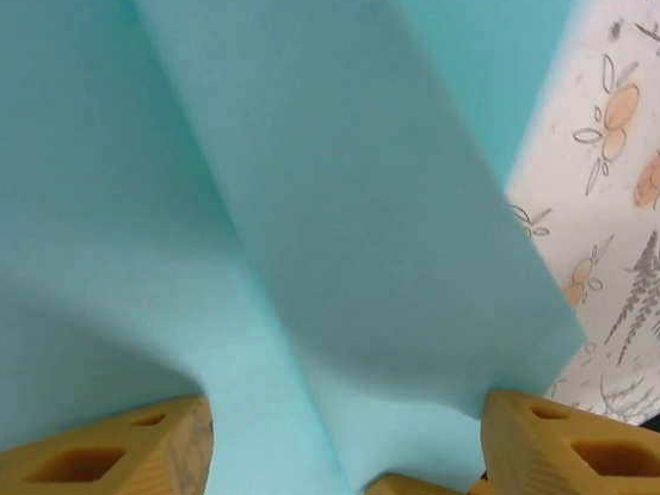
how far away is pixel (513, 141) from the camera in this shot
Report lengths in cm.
10.3 centimeters
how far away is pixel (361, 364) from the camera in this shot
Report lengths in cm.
9.7 centimeters
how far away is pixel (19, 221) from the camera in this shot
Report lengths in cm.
6.3 centimeters
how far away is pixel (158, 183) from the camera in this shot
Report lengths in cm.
7.0 centimeters
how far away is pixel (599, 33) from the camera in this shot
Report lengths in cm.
10.1 centimeters
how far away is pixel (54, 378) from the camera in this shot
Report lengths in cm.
7.7 centimeters
